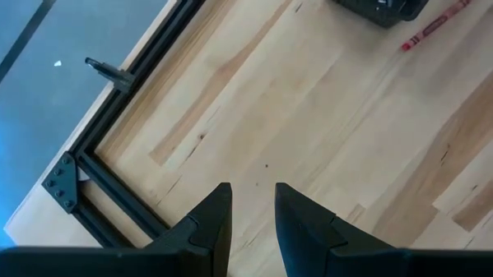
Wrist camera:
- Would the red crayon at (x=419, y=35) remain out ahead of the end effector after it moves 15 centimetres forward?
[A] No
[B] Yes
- B
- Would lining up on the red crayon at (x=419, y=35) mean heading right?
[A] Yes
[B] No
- A
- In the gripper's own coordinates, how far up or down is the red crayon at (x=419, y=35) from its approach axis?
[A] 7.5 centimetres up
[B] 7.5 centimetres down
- A
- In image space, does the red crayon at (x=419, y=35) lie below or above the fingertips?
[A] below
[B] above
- B
